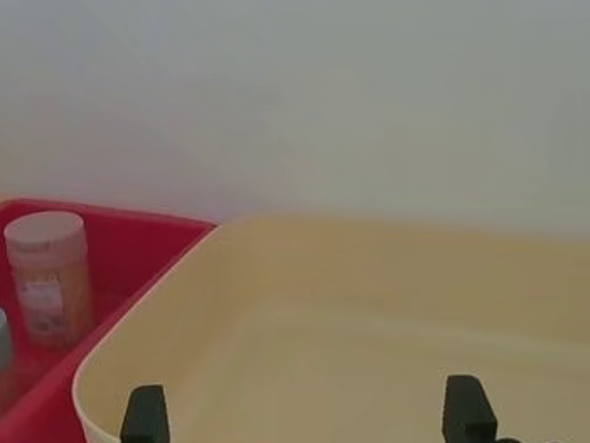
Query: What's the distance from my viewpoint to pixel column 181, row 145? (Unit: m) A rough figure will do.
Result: 0.49
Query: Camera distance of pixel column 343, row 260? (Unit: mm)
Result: 466
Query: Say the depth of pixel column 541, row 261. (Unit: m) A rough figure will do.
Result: 0.43
